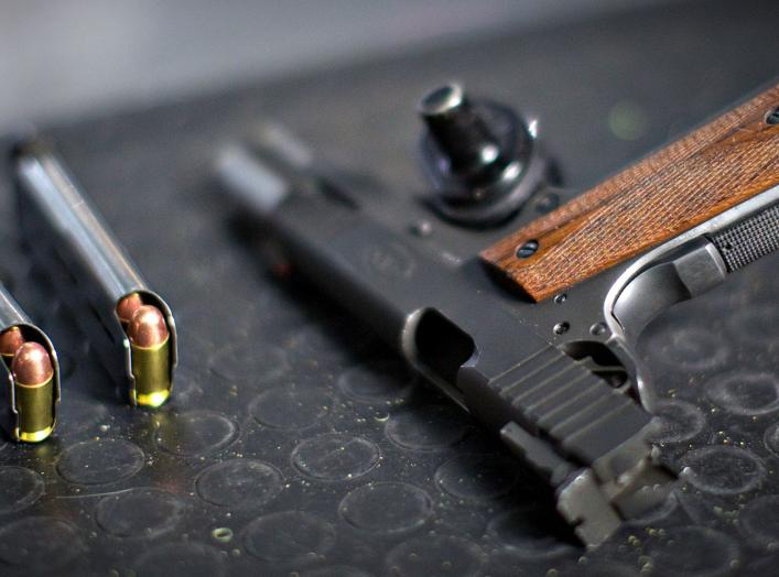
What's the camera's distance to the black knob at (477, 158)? About 66.7 cm.
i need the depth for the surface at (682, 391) About 61.6 cm.
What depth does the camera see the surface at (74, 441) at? About 60.4 cm.
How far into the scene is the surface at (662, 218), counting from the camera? About 59.8 cm.
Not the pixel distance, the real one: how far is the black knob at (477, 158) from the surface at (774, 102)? About 12.4 cm.
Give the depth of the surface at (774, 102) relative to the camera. About 60.6 cm.
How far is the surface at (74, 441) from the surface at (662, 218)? About 23.2 cm.
